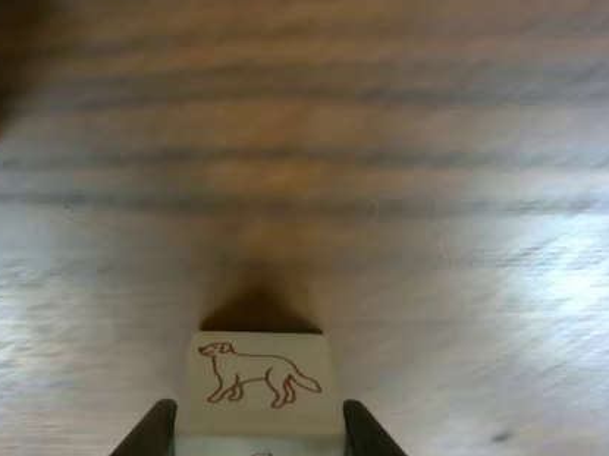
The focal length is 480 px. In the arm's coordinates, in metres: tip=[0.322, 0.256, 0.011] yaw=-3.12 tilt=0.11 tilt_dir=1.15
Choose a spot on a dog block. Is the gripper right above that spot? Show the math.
Dog block: at (259, 415)
Going straight down, the gripper lands at: (255, 425)
Gap right in the picture: about 0.000 m
Gap up in the picture: about 0.011 m
Picture right, in the arm's axes = (cos(yaw), sin(yaw)) = (cos(-3.12), sin(-3.12)) = (-1.000, -0.022)
Picture up, in the arm's axes = (-sin(yaw), cos(yaw)) = (0.022, -1.000)
Move = gap right * picture right + gap up * picture up = 0.000 * (-1.000, -0.022) + 0.011 * (0.022, -1.000) = (0.000, -0.011) m
Target = tip + move = (0.322, 0.256) + (0.000, -0.011) = (0.322, 0.245) m
Distance to move = sqrt(0.000^2 + (-0.011)^2) = 0.011 m
Lined up (within 0.02 m)? 0.011 < 0.02, so yes
